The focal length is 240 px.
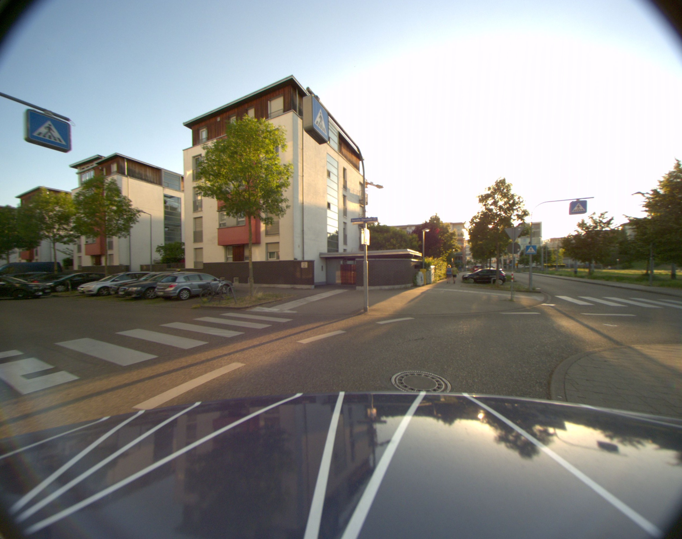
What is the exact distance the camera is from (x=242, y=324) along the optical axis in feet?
26.0

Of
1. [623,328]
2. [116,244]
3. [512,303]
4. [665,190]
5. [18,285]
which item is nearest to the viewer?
[623,328]

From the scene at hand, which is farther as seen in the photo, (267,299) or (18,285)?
(18,285)

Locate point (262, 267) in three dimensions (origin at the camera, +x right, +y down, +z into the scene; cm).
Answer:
(-607, -32, 1815)

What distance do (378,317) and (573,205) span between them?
15854mm

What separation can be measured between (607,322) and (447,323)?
5428 mm

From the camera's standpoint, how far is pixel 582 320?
8.44 m

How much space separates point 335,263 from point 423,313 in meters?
11.8

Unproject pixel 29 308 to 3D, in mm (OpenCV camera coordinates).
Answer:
(-15550, 1779, 11922)

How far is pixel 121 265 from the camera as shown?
28.0 meters

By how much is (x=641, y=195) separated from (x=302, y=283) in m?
26.3

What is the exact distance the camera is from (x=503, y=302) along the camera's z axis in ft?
40.8

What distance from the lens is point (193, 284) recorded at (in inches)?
521

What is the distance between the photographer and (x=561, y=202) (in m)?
15.6

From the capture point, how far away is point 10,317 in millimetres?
9333

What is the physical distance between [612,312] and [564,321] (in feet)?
11.8

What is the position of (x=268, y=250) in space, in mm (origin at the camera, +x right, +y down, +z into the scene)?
(-5592, -1604, 18090)

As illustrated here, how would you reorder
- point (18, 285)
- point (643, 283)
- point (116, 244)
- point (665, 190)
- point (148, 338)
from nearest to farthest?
point (148, 338) → point (18, 285) → point (665, 190) → point (643, 283) → point (116, 244)

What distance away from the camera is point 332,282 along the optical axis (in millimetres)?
20654

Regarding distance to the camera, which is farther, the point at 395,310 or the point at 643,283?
the point at 643,283

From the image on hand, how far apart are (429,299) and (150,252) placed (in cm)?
3441

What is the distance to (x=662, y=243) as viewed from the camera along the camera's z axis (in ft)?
54.7
